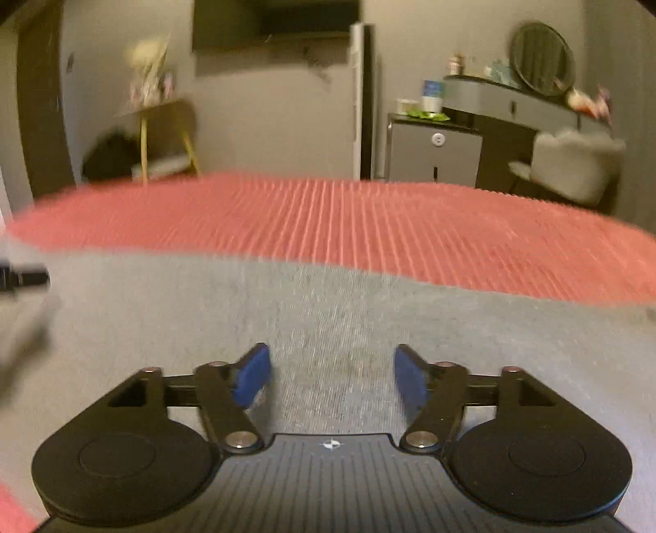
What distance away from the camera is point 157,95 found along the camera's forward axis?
49.86 inches

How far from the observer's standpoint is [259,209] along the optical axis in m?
0.38

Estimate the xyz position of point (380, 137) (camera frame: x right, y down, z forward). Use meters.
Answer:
(0.230, -0.697, 1.373)

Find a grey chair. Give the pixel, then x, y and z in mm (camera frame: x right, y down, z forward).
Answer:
(574, 164), at (933, -451, 854)

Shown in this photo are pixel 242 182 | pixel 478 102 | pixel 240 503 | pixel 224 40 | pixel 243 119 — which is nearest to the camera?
pixel 240 503

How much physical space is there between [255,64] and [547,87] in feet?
5.37

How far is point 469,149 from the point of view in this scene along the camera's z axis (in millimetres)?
1122

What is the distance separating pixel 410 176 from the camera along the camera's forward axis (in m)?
1.23

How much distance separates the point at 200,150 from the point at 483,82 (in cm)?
163.7

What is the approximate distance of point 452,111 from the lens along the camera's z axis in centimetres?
121.9

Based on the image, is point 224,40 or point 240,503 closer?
point 240,503

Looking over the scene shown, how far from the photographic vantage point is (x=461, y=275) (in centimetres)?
25.5

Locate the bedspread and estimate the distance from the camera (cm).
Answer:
(369, 222), 34.1 cm

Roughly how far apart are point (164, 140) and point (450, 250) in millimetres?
2030

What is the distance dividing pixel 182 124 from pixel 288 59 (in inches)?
29.51

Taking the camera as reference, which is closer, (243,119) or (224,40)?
(224,40)

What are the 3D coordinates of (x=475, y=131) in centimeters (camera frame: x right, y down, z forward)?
(59.9, -63.3, 109.1)

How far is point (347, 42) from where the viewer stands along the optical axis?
128.0 centimetres

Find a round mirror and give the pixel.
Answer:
(541, 58)

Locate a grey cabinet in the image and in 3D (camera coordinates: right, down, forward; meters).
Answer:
(435, 152), at (0.424, -0.537, 1.155)

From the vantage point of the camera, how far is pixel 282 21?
1155 mm
